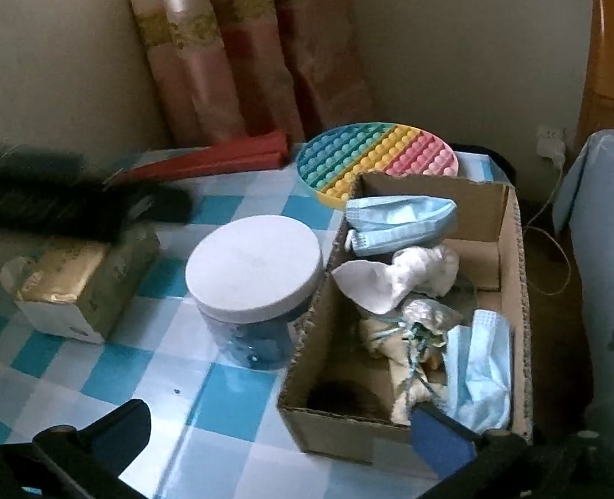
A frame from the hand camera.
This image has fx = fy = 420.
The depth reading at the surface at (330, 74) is 90.7 cm.
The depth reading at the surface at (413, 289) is 28.5 cm.
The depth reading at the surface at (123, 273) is 36.0 cm.
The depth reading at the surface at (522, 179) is 116.0 cm.
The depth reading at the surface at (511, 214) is 30.0 cm.
